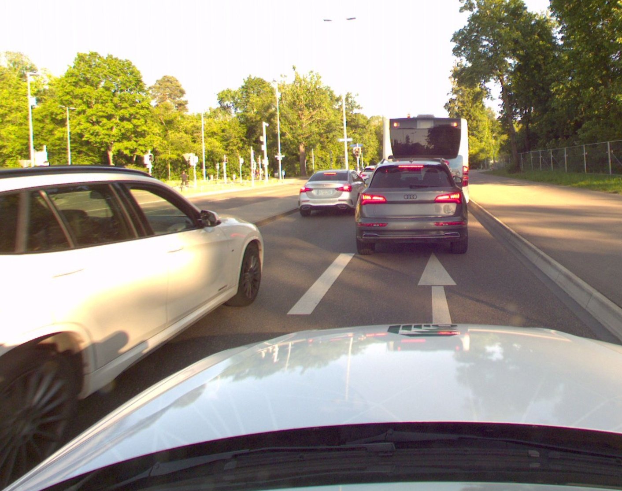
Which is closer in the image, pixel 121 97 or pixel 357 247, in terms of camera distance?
pixel 357 247

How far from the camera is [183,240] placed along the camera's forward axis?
3840mm

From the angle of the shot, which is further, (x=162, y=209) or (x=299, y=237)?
(x=299, y=237)

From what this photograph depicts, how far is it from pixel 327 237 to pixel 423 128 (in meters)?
4.70

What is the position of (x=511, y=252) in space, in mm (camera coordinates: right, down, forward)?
(3351, 187, 6765)

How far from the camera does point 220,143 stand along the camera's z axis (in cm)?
8228

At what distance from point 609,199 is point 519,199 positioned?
2.85m

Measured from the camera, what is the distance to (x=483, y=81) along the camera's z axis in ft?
119

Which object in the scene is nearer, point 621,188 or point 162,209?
point 162,209

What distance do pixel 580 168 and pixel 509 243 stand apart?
23.6m

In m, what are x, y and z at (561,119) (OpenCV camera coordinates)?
(19.89, -9.59, 29.71)

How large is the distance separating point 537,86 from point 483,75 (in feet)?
21.3

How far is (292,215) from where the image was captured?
1413cm

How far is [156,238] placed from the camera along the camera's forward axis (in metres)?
3.59

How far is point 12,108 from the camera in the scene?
259ft

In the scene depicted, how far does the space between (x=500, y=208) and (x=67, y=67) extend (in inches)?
3106

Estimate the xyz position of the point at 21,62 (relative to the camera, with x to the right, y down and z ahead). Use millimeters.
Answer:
(-45776, -30043, 78915)

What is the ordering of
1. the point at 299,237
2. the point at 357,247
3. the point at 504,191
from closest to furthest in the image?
the point at 357,247 < the point at 299,237 < the point at 504,191

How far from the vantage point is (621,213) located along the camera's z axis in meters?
8.46

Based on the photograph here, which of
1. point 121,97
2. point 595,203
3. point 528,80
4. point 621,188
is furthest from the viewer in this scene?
point 121,97

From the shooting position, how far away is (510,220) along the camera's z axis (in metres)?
9.01

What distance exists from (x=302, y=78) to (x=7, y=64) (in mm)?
48558

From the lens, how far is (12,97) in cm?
8033
